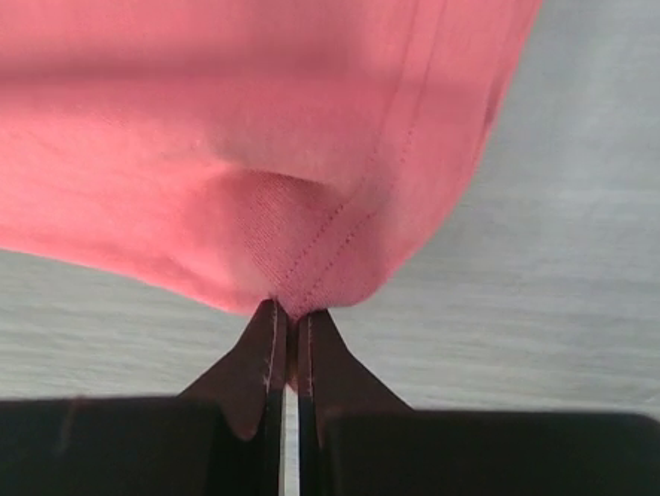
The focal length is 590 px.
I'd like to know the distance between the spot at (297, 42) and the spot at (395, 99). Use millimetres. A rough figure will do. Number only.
28
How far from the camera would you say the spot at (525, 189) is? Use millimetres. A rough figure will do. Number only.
154
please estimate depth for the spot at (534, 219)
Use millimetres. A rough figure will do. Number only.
157
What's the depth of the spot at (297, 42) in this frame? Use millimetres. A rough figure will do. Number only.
141
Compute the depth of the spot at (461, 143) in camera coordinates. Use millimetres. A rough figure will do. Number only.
144
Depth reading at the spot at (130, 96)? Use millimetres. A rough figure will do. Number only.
146
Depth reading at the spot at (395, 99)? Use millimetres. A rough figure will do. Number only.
142
